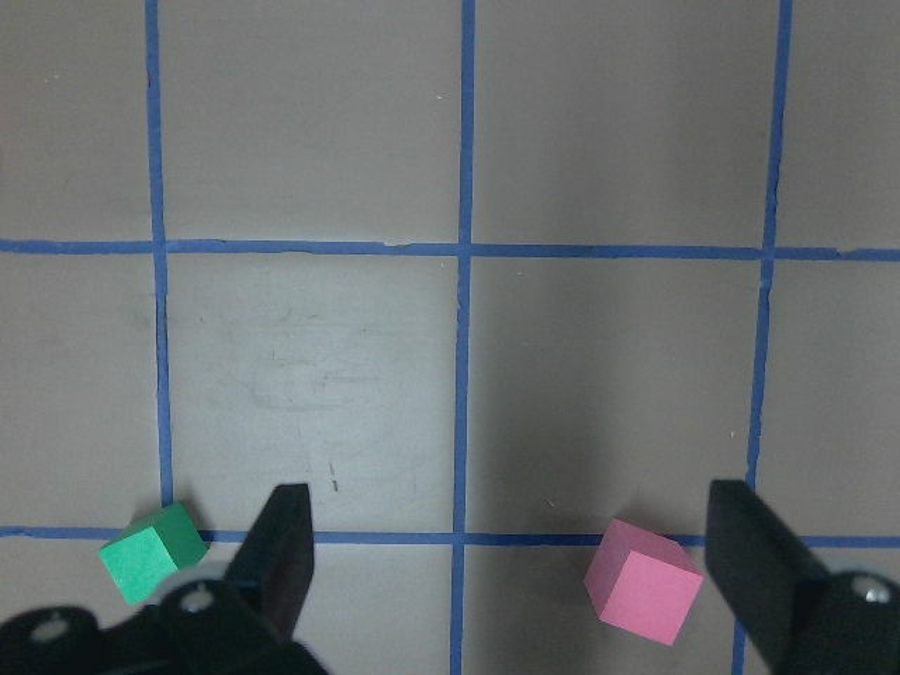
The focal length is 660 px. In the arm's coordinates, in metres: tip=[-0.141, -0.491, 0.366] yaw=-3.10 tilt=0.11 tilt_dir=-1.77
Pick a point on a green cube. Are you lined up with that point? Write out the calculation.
Green cube: at (152, 553)
Where the gripper would land: (474, 340)
Error right in the picture ≈ -0.240 m
Error up in the picture ≈ -0.149 m
Picture right, in the arm's axes = (cos(yaw), sin(yaw)) = (cos(-3.10), sin(-3.10)) = (-0.999, -0.042)
Picture up, in the arm's axes = (-sin(yaw), cos(yaw)) = (0.042, -0.999)
Move = error right × picture right + error up × picture up = -0.240 × (-0.999, -0.042) + (-0.149) × (0.042, -0.999) = (0.234, 0.159) m
Goal = tip + move = (-0.141, -0.491) + (0.234, 0.159) = (0.093, -0.332) m
Length of the move = √(0.234² + 0.159²) = 0.283 m
Lined up (within 0.02 m)? 0.283 ≥ 0.02, so no
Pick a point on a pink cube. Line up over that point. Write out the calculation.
Pink cube: at (643, 580)
Where the gripper would land: (474, 340)
Error right in the picture ≈ 0.120 m
Error up in the picture ≈ -0.172 m
Picture right, in the arm's axes = (cos(yaw), sin(yaw)) = (cos(-3.10), sin(-3.10)) = (-0.999, -0.042)
Picture up, in the arm's axes = (-sin(yaw), cos(yaw)) = (0.042, -0.999)
Move = error right × picture right + error up × picture up = 0.120 × (-0.999, -0.042) + (-0.172) × (0.042, -0.999) = (-0.127, 0.167) m
Goal = tip + move = (-0.141, -0.491) + (-0.127, 0.167) = (-0.268, -0.324) m
Length of the move = √((-0.127)² + 0.167²) = 0.210 m
Already lined up (within 0.02 m)? 0.210 ≥ 0.02, so no
